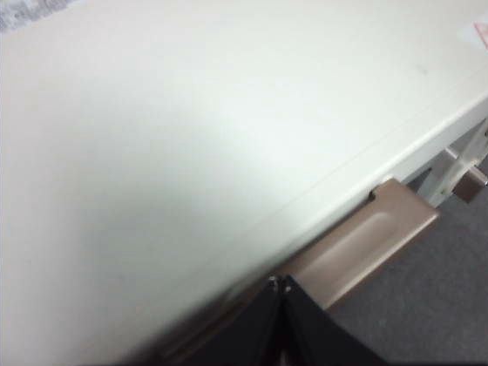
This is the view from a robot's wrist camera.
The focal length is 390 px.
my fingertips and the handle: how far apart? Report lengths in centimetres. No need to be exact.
6
